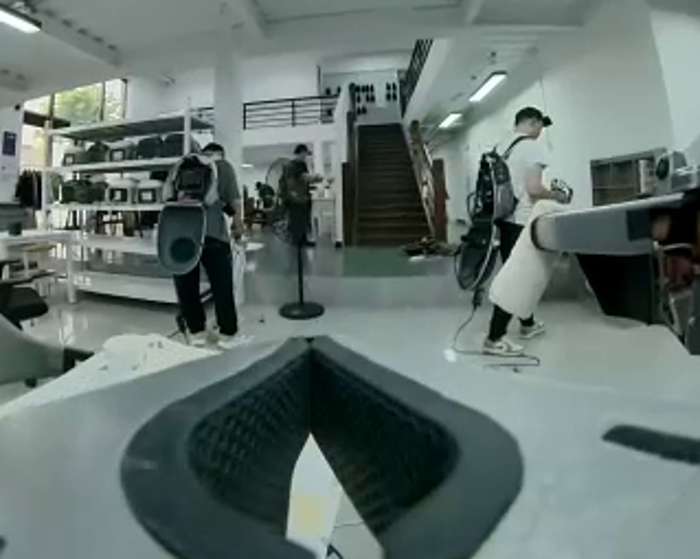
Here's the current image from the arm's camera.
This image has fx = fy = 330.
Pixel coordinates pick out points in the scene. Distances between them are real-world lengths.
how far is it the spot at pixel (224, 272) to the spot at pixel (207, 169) Approximately 0.74 m.
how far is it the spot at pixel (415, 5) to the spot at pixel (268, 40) Approximately 1.56 m.
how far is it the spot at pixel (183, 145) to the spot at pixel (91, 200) Approximately 1.32 m.
